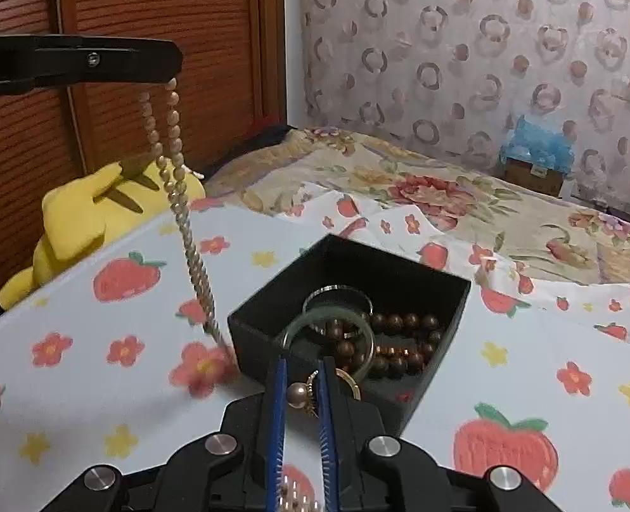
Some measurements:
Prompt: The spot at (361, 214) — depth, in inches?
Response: 41.1 in

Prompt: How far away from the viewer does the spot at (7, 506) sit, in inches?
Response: 6.4 in

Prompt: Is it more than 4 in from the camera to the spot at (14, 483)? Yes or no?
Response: yes

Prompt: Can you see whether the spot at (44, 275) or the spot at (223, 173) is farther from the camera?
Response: the spot at (223, 173)

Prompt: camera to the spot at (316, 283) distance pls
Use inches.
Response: 13.2 in

